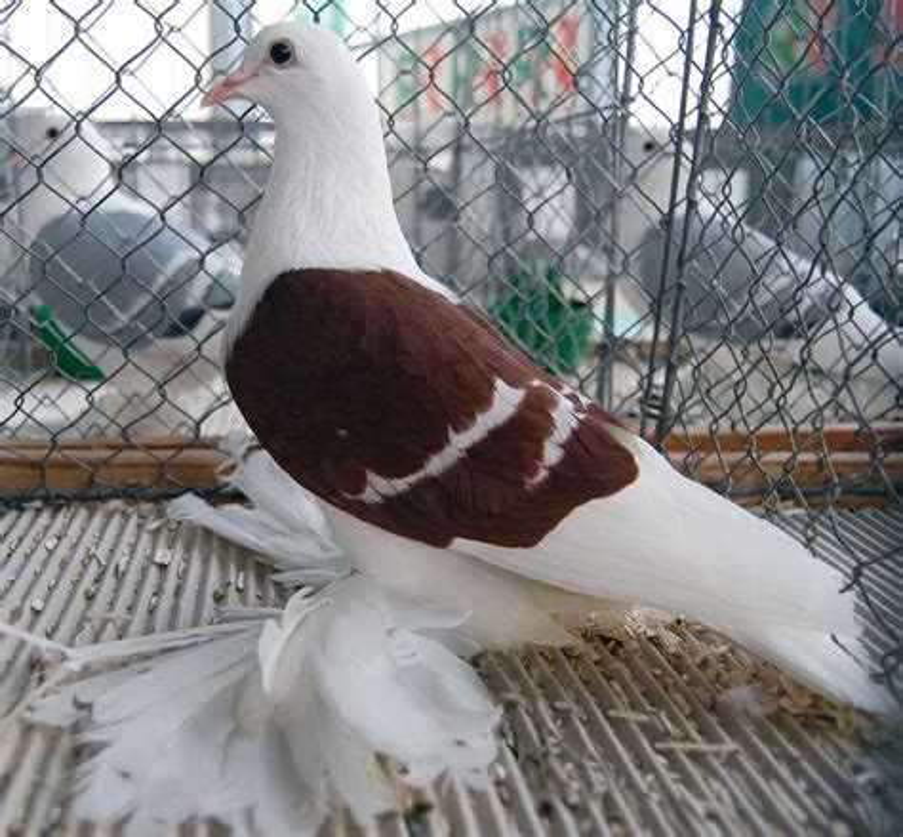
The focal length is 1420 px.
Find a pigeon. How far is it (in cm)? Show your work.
Position in the image: (473, 418)
Opposite edges: (204, 103), (879, 710)
Apparent size = sqrt((879 - 204)^2 + (710 - 103)^2) = 908 px
True size: about 33.0 cm
Distance = focal length * true size / apparent size = 1420 * 33.0 / 908 = 51.6 cm
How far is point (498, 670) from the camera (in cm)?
54.9
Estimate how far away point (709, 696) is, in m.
0.534
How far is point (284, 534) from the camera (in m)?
0.669
